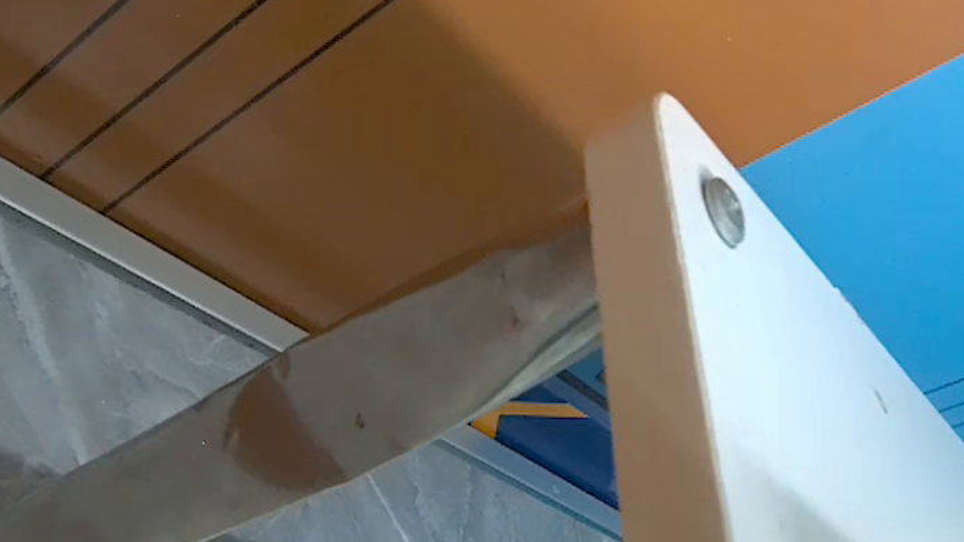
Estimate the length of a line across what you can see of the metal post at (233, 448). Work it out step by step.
Actual span ~ 3.0 cm
Edges: (207, 396), (265, 513)
Apparent span = sqrt((265 - 207)**2 + (513 - 396)**2) = 131 px
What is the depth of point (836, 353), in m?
0.188
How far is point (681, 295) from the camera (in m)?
0.136
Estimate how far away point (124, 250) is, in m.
0.497
